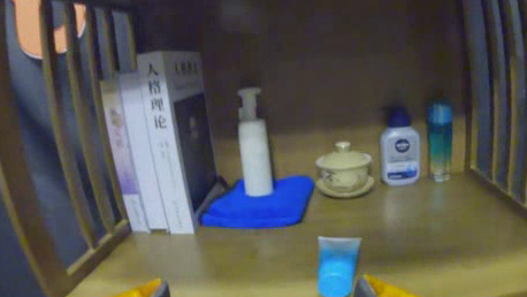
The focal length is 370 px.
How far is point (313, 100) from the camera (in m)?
0.565
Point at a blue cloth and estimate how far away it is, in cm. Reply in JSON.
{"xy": [276, 211], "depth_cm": 47.8}
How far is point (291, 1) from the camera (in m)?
0.534
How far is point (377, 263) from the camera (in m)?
0.349
